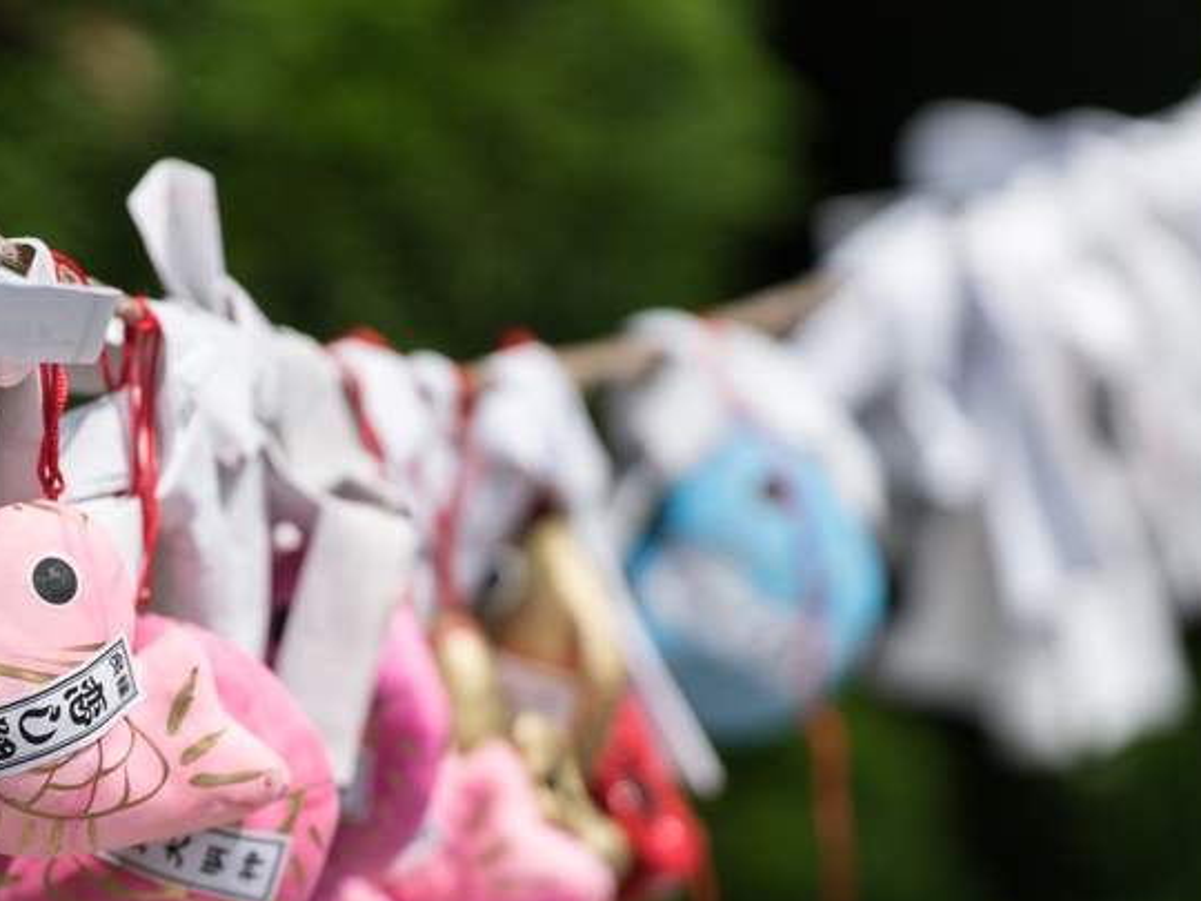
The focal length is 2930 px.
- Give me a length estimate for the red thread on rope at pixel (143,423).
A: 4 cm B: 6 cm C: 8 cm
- A
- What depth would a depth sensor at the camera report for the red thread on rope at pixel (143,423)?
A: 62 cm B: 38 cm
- B
